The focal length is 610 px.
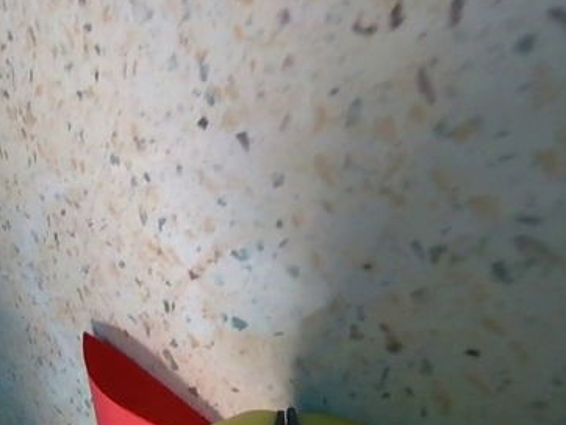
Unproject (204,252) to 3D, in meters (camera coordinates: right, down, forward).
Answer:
(-0.013, 0.006, 0.098)

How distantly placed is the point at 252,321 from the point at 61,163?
0.194 ft

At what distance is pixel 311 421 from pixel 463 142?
0.145 ft

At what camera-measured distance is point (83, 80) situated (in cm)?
10.9

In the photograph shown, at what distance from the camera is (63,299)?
151 mm

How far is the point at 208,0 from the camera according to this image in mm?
78

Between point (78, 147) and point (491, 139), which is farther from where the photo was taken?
point (78, 147)

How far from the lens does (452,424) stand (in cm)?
7.1

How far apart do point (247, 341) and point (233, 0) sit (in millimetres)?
51

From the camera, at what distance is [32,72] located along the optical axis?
4.85 inches

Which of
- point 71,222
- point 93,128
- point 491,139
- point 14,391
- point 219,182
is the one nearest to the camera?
point 491,139

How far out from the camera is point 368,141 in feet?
0.220

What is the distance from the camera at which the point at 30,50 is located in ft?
0.396

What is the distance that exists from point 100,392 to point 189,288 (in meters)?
0.040

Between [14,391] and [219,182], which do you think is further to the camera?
[14,391]

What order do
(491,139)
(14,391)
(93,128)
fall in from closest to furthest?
(491,139) < (93,128) < (14,391)

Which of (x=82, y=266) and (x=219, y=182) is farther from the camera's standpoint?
(x=82, y=266)

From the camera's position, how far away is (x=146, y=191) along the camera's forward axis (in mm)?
105

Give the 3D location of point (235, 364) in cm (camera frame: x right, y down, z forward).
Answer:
(-0.8, 2.5, 10.2)

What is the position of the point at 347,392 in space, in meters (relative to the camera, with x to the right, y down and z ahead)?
(0.009, 0.025, 0.083)

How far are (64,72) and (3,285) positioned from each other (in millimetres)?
98

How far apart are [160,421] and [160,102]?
61 millimetres

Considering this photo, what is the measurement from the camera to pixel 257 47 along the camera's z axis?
0.075 meters
